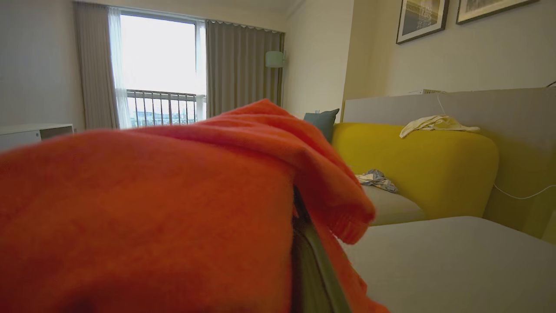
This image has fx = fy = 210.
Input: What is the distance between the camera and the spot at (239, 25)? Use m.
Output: 3.281 m
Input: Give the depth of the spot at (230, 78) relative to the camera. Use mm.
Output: 3456 mm
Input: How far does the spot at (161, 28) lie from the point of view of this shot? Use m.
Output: 3.121 m
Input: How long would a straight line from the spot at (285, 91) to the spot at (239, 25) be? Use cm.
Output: 121.3 cm
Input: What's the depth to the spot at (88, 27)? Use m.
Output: 2.702 m
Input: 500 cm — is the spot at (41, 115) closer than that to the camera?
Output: yes
